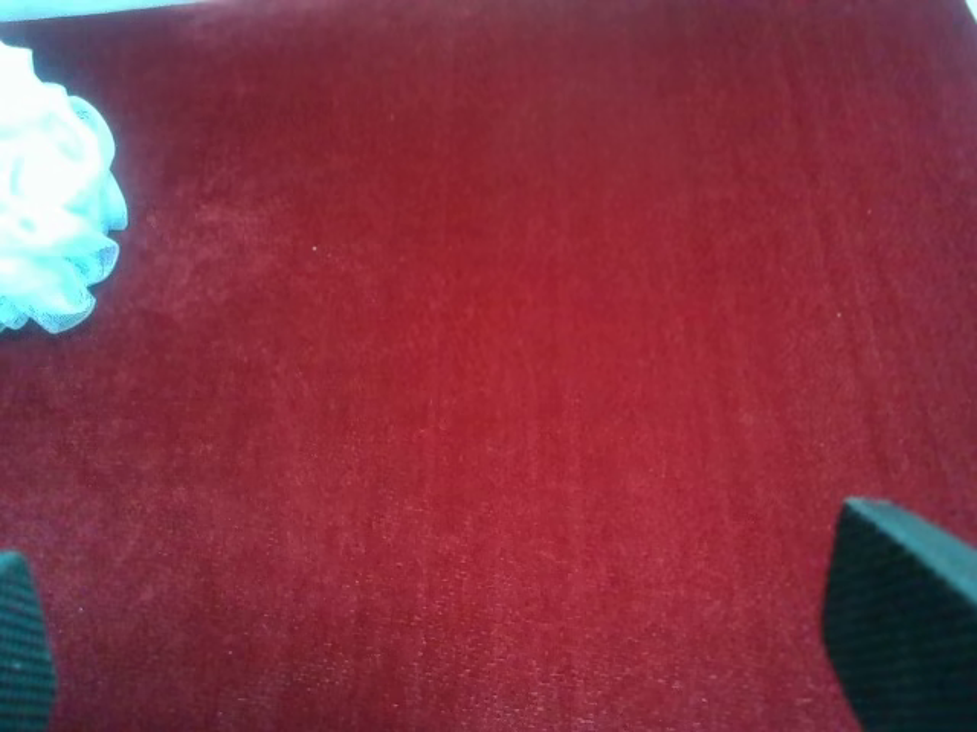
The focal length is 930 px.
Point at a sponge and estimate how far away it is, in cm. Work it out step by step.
Location: (48, 212)
Edge pixels: (64, 87), (64, 330)
Size in pixels = 330 − 87 = 243 px
Physical size ≈ 11.4 cm
Distance = focal length × physical size / size in pixels = 930 × 11.4 / 243 = 43.6 cm
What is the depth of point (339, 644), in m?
0.36
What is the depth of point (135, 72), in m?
0.56
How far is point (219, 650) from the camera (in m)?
0.36
